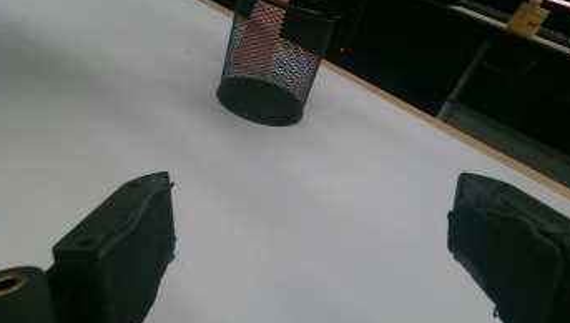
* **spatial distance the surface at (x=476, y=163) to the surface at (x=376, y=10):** 1603 mm.
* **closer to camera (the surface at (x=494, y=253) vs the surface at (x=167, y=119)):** The surface at (x=494, y=253).
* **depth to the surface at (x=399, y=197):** 279 mm.
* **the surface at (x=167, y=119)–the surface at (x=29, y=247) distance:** 139 mm.
